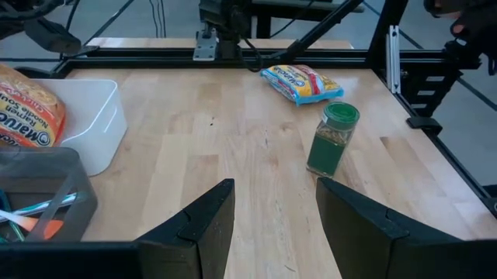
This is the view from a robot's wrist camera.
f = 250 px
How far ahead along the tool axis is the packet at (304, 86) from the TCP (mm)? 386 mm
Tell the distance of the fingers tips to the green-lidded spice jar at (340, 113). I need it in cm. 23.2 cm
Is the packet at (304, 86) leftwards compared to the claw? no
